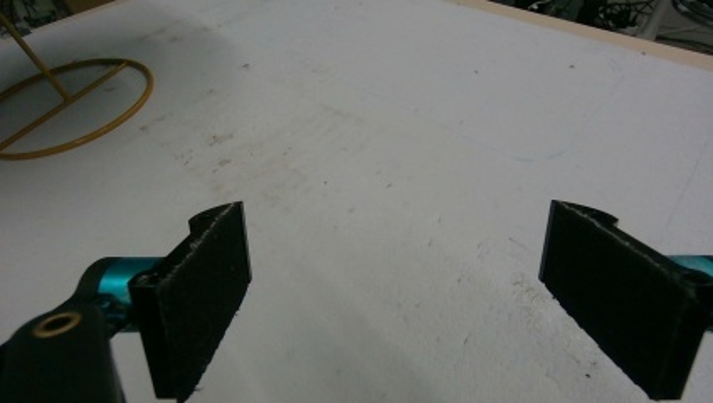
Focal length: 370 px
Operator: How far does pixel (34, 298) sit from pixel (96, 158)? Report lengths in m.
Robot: 0.123
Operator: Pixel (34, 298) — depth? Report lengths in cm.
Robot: 21.3
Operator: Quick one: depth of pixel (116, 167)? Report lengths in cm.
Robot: 28.4
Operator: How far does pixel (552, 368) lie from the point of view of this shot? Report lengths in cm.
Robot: 16.8
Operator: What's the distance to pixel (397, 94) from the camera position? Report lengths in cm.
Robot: 32.1
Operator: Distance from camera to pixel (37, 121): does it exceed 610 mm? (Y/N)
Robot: N
